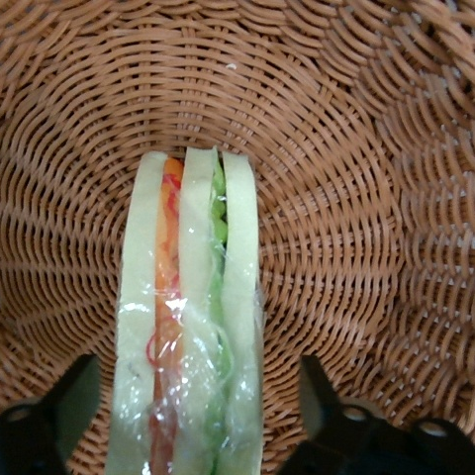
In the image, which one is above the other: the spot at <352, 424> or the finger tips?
The finger tips.
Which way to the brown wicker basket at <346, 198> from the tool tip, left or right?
Right.
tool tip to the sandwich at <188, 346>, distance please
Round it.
0.05 m.
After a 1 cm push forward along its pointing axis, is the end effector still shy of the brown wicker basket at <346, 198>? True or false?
True.
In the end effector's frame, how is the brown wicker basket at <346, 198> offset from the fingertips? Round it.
0.07 m to the right; 0.07 m up; 0.03 m forward.
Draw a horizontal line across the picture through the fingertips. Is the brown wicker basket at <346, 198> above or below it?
Above.
